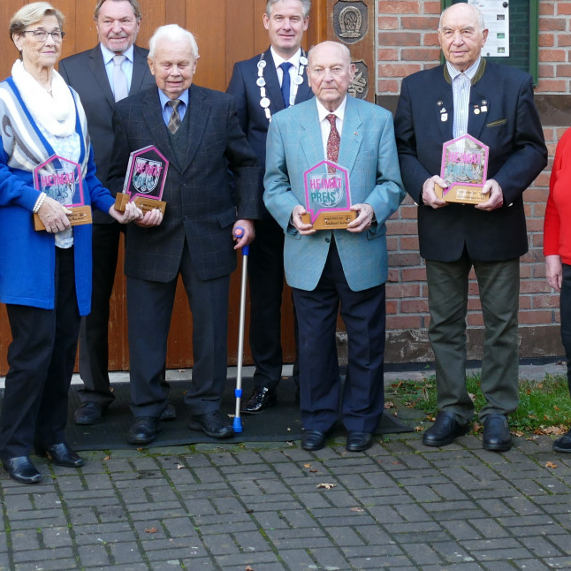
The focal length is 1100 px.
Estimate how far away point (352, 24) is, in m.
6.961
